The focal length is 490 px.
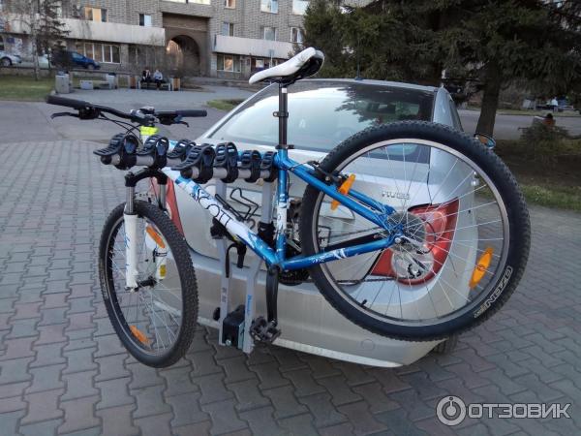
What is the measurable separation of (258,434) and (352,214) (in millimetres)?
1159

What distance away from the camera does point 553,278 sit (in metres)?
4.65

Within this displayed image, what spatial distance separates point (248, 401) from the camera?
2602 millimetres

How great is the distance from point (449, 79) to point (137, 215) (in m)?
9.85

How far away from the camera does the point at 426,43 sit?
30.3 feet

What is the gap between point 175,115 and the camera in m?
2.83

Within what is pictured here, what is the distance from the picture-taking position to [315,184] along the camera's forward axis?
6.92 ft

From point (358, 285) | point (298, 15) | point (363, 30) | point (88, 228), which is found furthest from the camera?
point (298, 15)

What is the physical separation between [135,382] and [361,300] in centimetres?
139

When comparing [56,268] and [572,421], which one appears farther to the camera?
[56,268]

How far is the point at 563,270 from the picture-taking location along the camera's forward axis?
4.89m

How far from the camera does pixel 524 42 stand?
333 inches

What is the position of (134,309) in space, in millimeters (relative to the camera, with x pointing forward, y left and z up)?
(2973, 952, -557)

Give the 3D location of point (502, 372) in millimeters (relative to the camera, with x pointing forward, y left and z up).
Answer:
(3025, -1311, -957)

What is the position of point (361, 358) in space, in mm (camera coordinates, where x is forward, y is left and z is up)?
(2373, -346, -680)

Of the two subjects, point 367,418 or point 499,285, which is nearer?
point 499,285

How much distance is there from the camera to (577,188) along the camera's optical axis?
9.13 m

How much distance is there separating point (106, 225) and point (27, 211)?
3.75 m

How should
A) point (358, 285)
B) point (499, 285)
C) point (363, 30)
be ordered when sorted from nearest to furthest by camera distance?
1. point (499, 285)
2. point (358, 285)
3. point (363, 30)

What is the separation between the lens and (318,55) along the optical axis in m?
2.10

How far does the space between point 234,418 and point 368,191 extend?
4.33ft

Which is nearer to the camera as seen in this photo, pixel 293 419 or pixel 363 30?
pixel 293 419

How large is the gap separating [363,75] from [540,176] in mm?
4259
